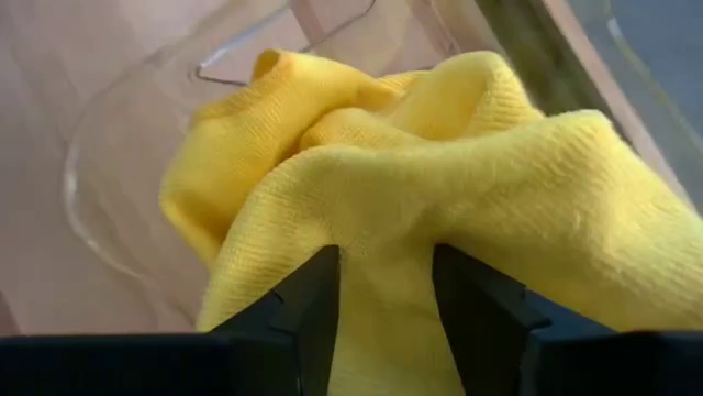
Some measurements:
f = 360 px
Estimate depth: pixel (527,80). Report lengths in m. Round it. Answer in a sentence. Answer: The camera is separated from pixel (527,80) by 0.20 m.
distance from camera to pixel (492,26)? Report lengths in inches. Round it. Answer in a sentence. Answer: The distance from the camera to pixel (492,26) is 8 in.
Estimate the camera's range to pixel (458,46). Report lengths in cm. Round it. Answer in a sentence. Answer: Measured from the camera, pixel (458,46) is 20 cm away.
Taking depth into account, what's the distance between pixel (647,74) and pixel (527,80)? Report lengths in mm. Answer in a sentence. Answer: The actual distance between pixel (647,74) and pixel (527,80) is close to 65 mm.
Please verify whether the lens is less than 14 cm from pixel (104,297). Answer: No.
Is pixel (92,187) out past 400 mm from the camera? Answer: No.
